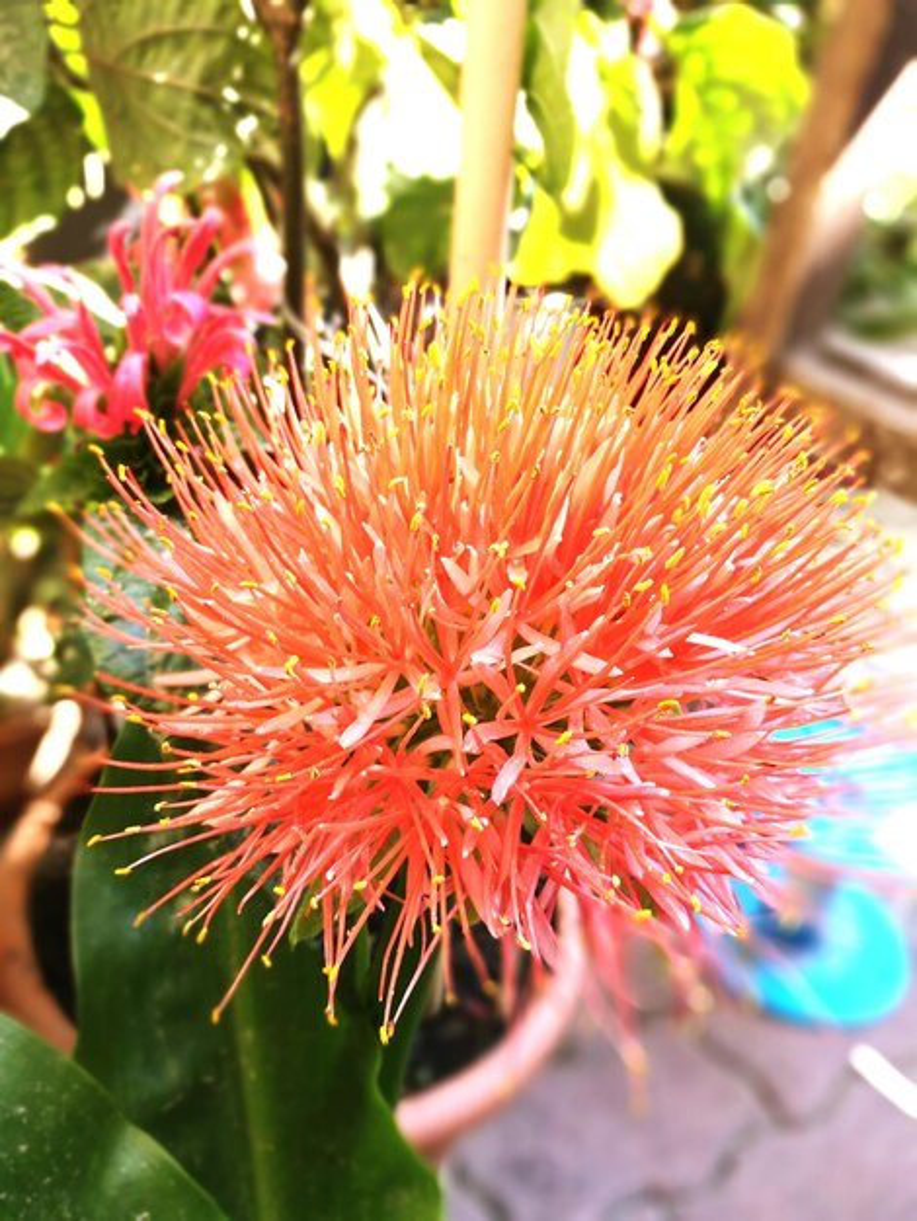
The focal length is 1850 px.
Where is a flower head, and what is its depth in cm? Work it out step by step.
Position in the image: (494, 627)
Edge pixels: (114, 632), (880, 591)
Size in pixels = √((880 - 114)² + (632 - 591)²) = 767 px
Actual size ≈ 16.8 cm
Distance from the camera = focal length × actual size / size in pixels = 1850 × 16.8 / 767 = 40.5 cm
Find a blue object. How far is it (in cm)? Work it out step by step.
Position in the image: (822, 960)
Edge pixels: (720, 962), (910, 958)
Size in pixels = √((910 - 720)² + (962 - 958)²) = 190 px
Actual size ≈ 8.8 cm
Distance from the camera = focal length × actual size / size in pixels = 1850 × 8.8 / 190 = 85.7 cm
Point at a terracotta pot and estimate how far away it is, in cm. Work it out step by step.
Position in the image: (506, 1058)
Edge pixels: (420, 1151), (584, 950)
Size in pixels = √((584 - 420)² + (1151 - 950)²) = 259 px
Actual size ≈ 8.4 cm
Distance from the camera = focal length × actual size / size in pixels = 1850 × 8.4 / 259 = 60.0 cm
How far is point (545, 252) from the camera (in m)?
0.565
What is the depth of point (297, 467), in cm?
41.8
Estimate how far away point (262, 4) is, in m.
0.481
